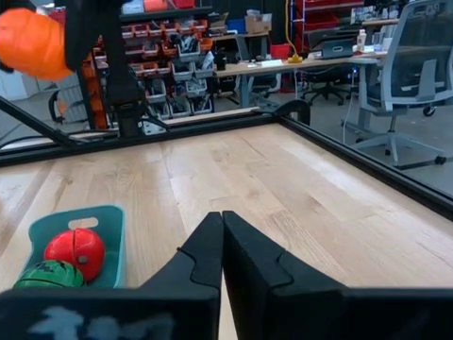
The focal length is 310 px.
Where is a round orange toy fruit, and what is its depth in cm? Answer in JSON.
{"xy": [76, 246], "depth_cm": 30.1}
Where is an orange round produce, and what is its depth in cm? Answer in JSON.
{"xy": [28, 33], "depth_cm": 19.1}
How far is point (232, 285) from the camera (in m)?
0.085
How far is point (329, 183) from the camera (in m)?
0.456
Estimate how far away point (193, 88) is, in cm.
216.7
